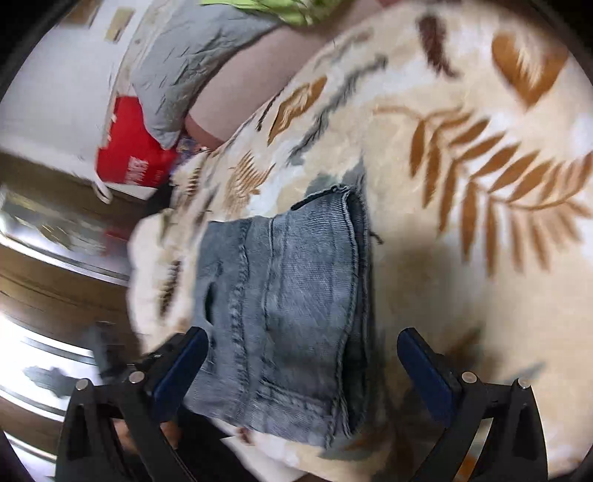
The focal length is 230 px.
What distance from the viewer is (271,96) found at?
483mm

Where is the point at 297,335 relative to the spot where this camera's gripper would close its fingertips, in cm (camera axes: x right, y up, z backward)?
(-0.3, -1.7, -2.7)

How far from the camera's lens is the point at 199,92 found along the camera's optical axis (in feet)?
1.583

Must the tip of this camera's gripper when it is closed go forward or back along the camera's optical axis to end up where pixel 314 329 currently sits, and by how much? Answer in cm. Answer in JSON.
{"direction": "forward", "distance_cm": 2.2}

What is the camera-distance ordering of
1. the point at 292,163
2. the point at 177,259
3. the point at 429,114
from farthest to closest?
the point at 177,259, the point at 292,163, the point at 429,114

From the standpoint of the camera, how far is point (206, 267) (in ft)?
0.842

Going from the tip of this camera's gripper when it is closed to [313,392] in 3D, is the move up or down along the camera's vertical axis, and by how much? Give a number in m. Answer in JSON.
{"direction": "down", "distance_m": 0.050}

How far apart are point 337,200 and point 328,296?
69 millimetres

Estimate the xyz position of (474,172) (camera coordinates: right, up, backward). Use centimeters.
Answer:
(12.1, 6.0, -11.4)

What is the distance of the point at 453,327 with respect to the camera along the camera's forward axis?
107 millimetres

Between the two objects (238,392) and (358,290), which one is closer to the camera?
(358,290)

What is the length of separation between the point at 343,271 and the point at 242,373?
0.122 metres

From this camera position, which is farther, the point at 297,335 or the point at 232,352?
the point at 232,352

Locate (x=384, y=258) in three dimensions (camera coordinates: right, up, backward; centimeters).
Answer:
(5.9, 0.1, -15.0)

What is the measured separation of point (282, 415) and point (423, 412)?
0.317 ft

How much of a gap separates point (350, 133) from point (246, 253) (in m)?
0.159

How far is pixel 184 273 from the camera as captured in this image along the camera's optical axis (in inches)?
18.55

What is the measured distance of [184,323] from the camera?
1.318ft

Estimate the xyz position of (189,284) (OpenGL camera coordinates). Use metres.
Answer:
(-0.225, -0.049, -0.428)

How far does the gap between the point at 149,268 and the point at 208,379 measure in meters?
0.625

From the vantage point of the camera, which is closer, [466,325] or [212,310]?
[466,325]

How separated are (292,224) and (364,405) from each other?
0.142 metres

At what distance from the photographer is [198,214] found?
0.520 m

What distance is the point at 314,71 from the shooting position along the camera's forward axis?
1.088 ft

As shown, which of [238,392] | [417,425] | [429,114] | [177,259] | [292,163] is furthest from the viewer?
[177,259]

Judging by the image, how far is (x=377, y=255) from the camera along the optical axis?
0.154 m

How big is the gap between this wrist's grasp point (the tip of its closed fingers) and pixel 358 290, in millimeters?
43
